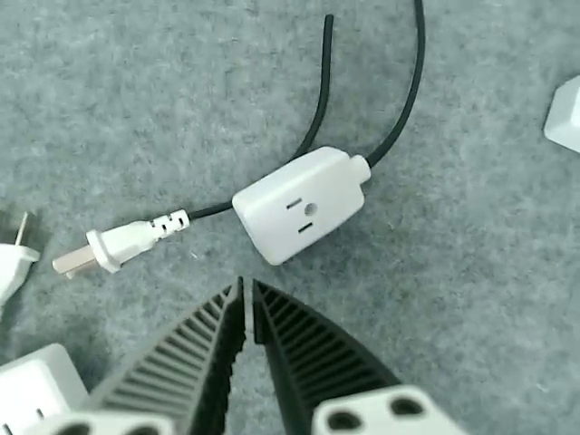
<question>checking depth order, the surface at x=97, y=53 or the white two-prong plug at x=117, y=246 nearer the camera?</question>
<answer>The white two-prong plug at x=117, y=246</answer>
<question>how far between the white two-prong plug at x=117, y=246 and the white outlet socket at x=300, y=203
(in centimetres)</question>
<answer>7.2 centimetres</answer>
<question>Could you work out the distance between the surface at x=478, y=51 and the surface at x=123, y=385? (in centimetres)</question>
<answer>21.1 centimetres</answer>
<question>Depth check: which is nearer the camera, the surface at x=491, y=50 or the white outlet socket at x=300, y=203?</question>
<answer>The white outlet socket at x=300, y=203</answer>
